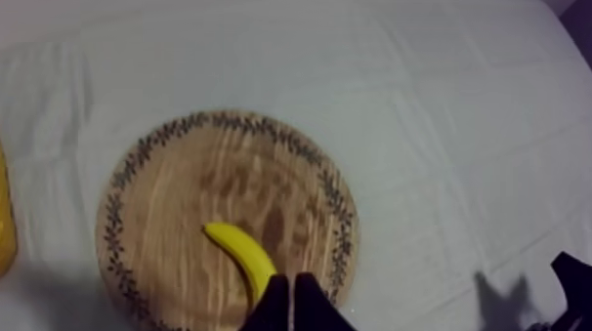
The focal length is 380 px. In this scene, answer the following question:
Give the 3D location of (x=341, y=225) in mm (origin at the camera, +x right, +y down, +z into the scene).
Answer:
(60, 78, 489)

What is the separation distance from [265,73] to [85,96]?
11.14 inches

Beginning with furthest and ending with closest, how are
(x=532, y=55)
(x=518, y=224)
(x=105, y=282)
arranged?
(x=532, y=55) > (x=518, y=224) > (x=105, y=282)

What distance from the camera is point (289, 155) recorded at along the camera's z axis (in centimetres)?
51.2

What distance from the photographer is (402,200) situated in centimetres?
51.8

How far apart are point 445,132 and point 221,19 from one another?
0.414 metres

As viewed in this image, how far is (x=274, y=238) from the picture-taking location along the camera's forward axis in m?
0.473

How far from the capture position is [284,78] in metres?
0.576

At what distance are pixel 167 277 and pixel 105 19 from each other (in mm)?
402

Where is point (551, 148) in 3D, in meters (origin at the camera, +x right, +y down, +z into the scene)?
(0.508, -0.033, 0.625)

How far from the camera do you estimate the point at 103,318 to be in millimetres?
401

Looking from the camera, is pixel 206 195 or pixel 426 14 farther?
pixel 426 14

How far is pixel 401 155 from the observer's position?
543mm

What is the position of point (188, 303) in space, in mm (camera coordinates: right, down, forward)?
(-133, 172, 435)

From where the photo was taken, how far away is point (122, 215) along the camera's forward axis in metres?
0.454

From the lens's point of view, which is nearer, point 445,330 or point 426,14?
point 445,330

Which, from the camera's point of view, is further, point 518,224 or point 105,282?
point 518,224

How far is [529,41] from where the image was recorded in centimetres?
72.7

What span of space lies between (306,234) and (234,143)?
0.521 ft

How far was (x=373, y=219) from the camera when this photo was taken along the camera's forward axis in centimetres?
50.2

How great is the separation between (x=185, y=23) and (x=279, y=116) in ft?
0.753

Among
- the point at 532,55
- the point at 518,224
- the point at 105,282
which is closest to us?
the point at 105,282

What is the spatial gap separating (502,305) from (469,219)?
0.155m
